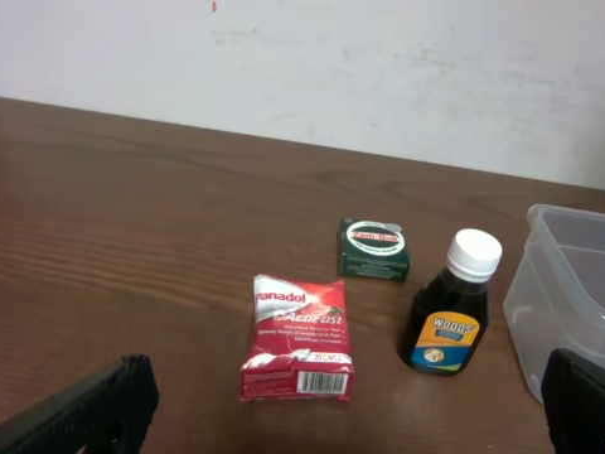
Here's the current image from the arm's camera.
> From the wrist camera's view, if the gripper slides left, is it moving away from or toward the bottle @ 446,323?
Away from.
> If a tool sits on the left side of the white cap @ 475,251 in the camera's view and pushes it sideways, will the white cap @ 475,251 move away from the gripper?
Yes.
